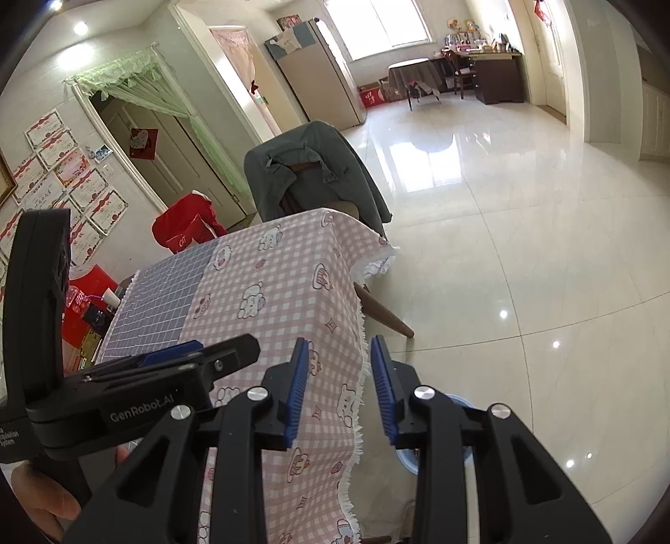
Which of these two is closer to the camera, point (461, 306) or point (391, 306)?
point (461, 306)

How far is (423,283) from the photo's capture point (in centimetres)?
118.7

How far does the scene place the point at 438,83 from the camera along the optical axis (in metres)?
2.50

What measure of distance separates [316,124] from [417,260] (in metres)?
0.82

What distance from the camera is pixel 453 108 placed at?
8.248ft

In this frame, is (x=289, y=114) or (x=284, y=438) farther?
(x=289, y=114)

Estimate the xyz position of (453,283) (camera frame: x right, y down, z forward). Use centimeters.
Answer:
(53.8, 1.5, 111.0)

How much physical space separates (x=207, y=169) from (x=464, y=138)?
246.2cm

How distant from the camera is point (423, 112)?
269.7 centimetres

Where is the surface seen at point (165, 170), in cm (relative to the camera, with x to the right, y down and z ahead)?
(-168.2, -107.6, 194.6)

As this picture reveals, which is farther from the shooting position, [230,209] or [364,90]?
[364,90]

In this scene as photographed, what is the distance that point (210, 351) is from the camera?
0.12m

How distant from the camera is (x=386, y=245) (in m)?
0.65

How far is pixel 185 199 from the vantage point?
1073 millimetres

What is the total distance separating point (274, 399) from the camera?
0.256ft

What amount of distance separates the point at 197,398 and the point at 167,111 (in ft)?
7.66

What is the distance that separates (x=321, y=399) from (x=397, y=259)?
1.10 m
